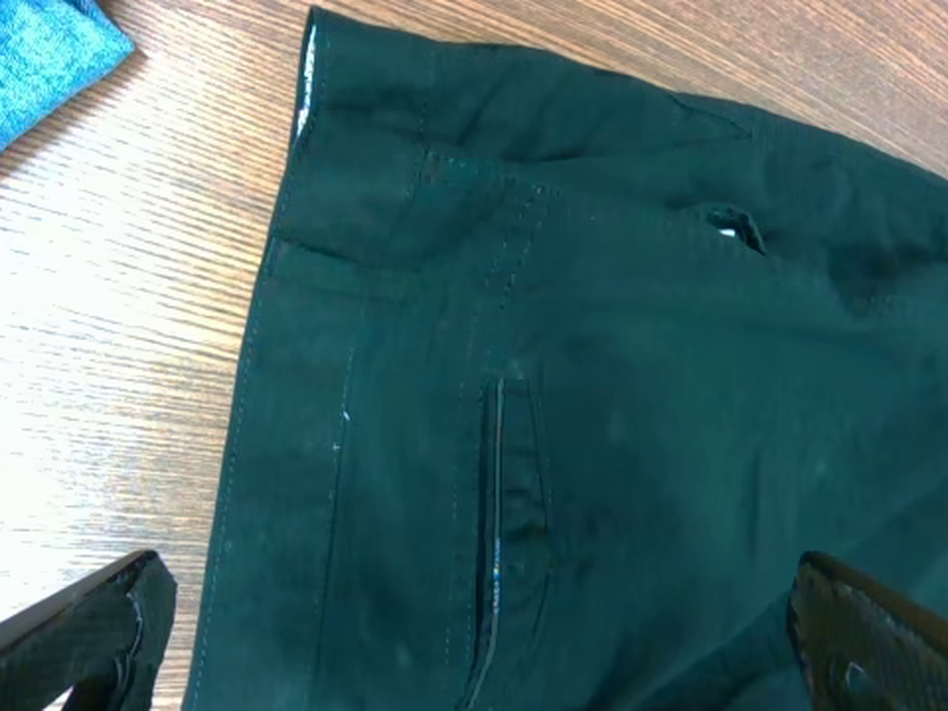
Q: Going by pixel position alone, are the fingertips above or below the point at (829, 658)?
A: Above
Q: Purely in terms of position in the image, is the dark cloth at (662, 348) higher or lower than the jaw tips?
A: Higher
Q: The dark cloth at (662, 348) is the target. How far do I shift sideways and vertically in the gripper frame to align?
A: Right: 7 centimetres; down: 3 centimetres
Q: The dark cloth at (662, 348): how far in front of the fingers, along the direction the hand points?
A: 16 centimetres
